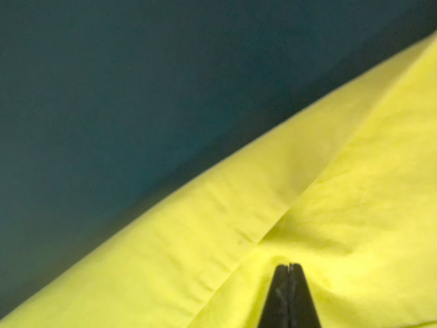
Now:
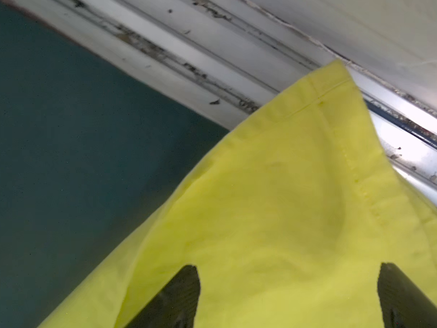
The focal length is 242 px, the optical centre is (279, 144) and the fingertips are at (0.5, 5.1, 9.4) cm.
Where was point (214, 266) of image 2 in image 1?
[415, 147]
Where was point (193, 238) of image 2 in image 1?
[395, 112]
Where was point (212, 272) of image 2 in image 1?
[412, 153]
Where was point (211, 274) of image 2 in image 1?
[409, 155]
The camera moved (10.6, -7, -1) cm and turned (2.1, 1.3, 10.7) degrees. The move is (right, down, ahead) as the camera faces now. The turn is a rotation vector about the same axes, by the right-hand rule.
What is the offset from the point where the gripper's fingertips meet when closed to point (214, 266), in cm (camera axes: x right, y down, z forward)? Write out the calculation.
Match in image 1: (415, 147)
Lens distortion: small
With the camera's turn undone = (415, 147) rotated by (-2.1, -1.3, -10.7) degrees = (407, 131)
Shift in x = 407 − 214 = 193 px
Pixels from centre = 407 − 279 = 128 px
Depth = (focal length × move right − pixels from centre × move ahead) / shift = (242 × 10.6 − 128 × (-1)) / 193 = (2565.2 − (-128)) / 193 = 2693.2 / 193 = 14.0 cm
Right of the camera ≈ -3.8 cm
Down from the camera ≈ 6.6 cm
From the fingertips = (right, down, depth) − fingertips = (-3.8, 6.6, 14.0) − (0.5, 5.1, 9.4) = (-4.3, 1.5, 4.6) cm
Between the fingers? no
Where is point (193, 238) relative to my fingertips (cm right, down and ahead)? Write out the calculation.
Match in image 1: (395, 112)
Lens distortion: small
With the camera's turn undone = (395, 112) rotated by (-2.1, -1.3, -10.7) degrees = (381, 101)
Shift in x = 381 − 193 = 188 px
Pixels from centre = 381 − 279 = 102 px
Depth = (focal length × move right − pixels from centre × move ahead) / shift = (242 × 10.6 − 102 × (-1)) / 188 = (2565.2 − (-102)) / 188 = 2667.2 / 188 = 14.2 cm
Right of the camera ≈ -5.1 cm
Down from the camera ≈ 5.1 cm
From the fingertips = (right, down, depth) − fingertips = (-5.1, 5.1, 14.2) − (0.5, 5.1, 9.4) = (-5.6, 0.0, 4.8) cm
Between the fingers? no
